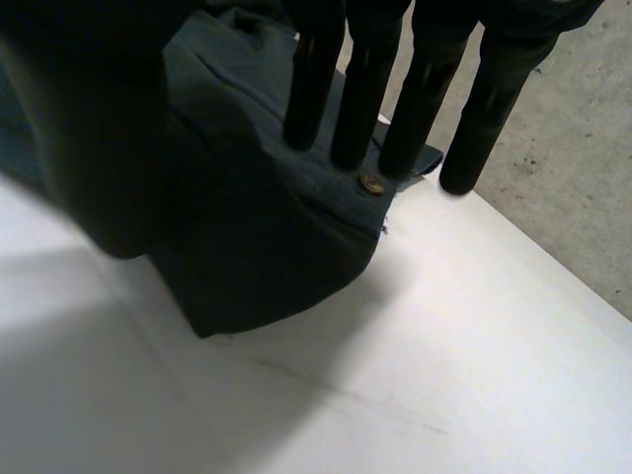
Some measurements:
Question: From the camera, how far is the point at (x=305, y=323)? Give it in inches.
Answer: 10.2 in

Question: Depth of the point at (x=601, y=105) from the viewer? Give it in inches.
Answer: 18.5 in

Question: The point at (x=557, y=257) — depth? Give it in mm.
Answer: 519 mm

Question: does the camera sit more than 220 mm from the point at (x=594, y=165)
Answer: yes

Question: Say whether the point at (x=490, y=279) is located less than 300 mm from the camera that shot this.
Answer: no

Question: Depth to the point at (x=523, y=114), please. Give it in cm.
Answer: 51.5 cm

